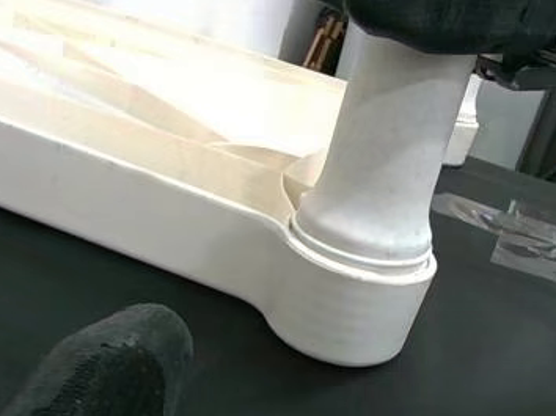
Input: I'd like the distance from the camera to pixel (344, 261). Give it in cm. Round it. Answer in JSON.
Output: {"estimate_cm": 23}
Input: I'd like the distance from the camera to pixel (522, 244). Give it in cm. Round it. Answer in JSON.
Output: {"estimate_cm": 44}
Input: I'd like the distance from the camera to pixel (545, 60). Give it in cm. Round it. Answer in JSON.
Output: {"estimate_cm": 20}
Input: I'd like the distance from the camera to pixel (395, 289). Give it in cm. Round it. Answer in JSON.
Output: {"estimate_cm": 23}
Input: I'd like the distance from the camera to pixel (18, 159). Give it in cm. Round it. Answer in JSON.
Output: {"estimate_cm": 29}
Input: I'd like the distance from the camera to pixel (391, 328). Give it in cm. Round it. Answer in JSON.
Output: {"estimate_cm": 24}
